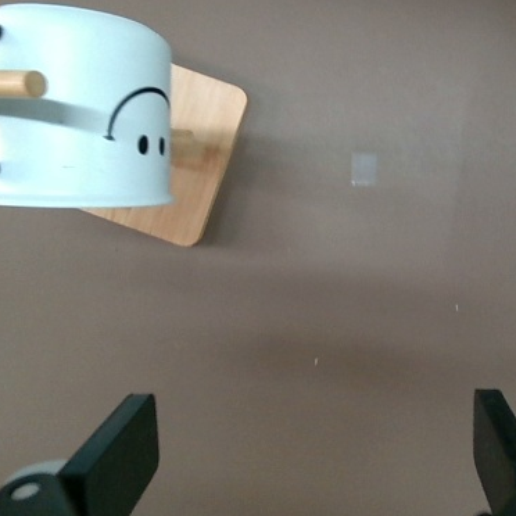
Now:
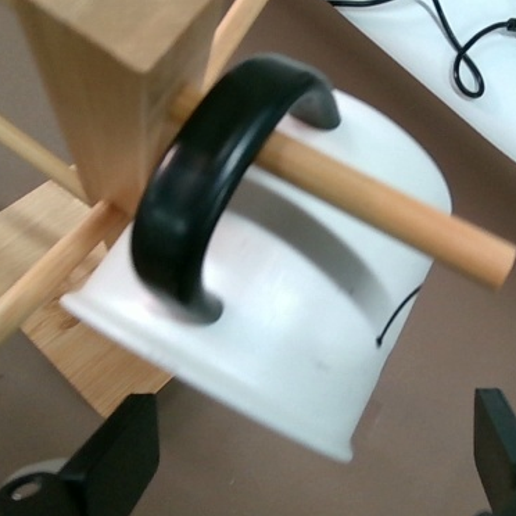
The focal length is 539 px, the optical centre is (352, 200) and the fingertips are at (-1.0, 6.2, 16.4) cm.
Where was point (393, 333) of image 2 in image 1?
[125, 127]
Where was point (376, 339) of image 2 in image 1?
[104, 137]
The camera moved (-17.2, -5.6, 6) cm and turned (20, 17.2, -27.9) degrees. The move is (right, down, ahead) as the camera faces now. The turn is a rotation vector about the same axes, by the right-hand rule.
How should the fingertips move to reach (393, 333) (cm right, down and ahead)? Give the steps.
Match in image 1: (125, 127)
Lens distortion: small
Without the rotation = (125, 127) rotated by (-20, -17.2, 27.9) degrees = (-58, 156)
Disparity in x = -58 - 393 = -451 px
Pixels from centre = -58 - 352 = -410 px
Depth = (focal length * move right - pixels from centre * move ahead) / disparity = (539 * (-17.2) - (-410) * 6) / (-451) = (-9270.8 - (-2460)) / (-451) = -6810.8 / (-451) = 15.1 cm
Right of the camera = (x - centre x) * depth / focal length = (393 - 352) * 15.1 / 539 = 1.1 cm
Down from the camera = (y - centre y) * depth / focal length = (333 - 200) * 15.1 / 539 = 3.7 cm
Offset = (right, down, depth) - fingertips = (1.1, 3.7, 15.1) - (-1.0, 6.2, 16.4) = (2.1, -2.5, -1.3) cm
If I closed now, would that point be between the fingertips? no
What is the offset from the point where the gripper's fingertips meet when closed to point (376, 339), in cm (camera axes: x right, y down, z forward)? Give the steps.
Match in image 1: (104, 137)
Lens distortion: small
Without the rotation = (104, 137) rotated by (-20, -17.2, 27.9) degrees = (-91, 153)
Disparity in x = -91 - 376 = -467 px
Pixels from centre = -91 - 352 = -443 px
Depth = (focal length * move right - pixels from centre * move ahead) / disparity = (539 * (-17.2) - (-443) * 6) / (-467) = (-9270.8 - (-2658)) / (-467) = -6612.8 / (-467) = 14.2 cm
Right of the camera = (x - centre x) * depth / focal length = (376 - 352) * 14.2 / 539 = 0.6 cm
Down from the camera = (y - centre y) * depth / focal length = (339 - 200) * 14.2 / 539 = 3.7 cm
Offset = (right, down, depth) - fingertips = (0.6, 3.7, 14.2) - (-1.0, 6.2, 16.4) = (1.6, -2.5, -2.2) cm
If I closed now, would that point be between the fingertips? no
